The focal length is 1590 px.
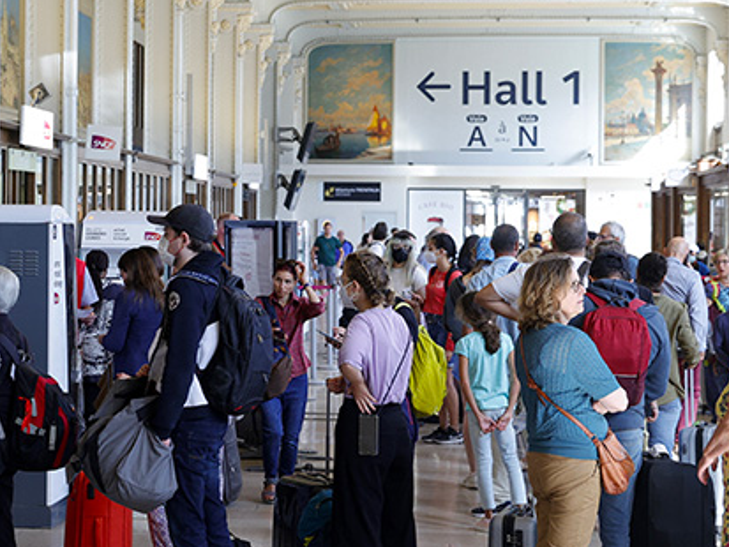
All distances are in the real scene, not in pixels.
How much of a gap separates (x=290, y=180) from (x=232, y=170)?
4.51 ft

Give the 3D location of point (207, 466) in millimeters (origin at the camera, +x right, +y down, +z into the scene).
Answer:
(-570, 699, 5750)

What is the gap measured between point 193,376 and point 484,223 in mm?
33968

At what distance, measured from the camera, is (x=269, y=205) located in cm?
3969

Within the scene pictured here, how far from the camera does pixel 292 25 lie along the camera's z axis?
37.2m

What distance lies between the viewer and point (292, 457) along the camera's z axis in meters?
10.1

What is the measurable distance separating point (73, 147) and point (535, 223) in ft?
74.9

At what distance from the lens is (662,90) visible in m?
39.8

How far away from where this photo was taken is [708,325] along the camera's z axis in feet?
32.6

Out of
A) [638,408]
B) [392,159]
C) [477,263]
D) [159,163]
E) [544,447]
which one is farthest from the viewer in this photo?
[392,159]

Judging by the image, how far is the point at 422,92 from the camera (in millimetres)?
39747

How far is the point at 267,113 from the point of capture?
1509 inches

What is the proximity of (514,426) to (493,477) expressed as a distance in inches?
34.3

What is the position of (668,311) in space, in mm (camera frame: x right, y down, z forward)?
(1404, 173, 7619)

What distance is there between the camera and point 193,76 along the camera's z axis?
29.4 m

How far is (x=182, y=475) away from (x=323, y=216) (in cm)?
3413

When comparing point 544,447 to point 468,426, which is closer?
point 544,447

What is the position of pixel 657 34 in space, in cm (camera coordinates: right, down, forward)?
(707, -583, 3943)

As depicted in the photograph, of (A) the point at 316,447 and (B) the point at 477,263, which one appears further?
(A) the point at 316,447

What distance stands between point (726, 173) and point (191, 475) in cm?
2900

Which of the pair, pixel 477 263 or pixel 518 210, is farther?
pixel 518 210

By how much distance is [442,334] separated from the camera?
1204cm

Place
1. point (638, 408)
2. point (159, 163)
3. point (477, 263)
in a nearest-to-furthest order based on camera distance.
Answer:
point (638, 408) → point (477, 263) → point (159, 163)
